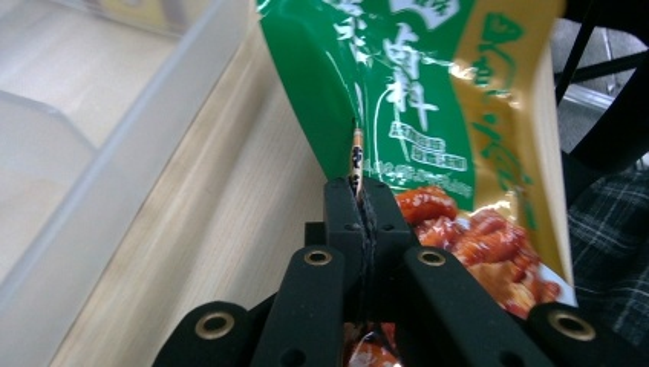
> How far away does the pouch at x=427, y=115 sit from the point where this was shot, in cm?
The pouch at x=427, y=115 lies at roughly 14.0 cm from the camera.
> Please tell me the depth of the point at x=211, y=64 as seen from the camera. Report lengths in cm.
In this image, the depth of the point at x=211, y=64 is roughly 15.7 cm.
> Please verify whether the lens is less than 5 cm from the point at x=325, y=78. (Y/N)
N
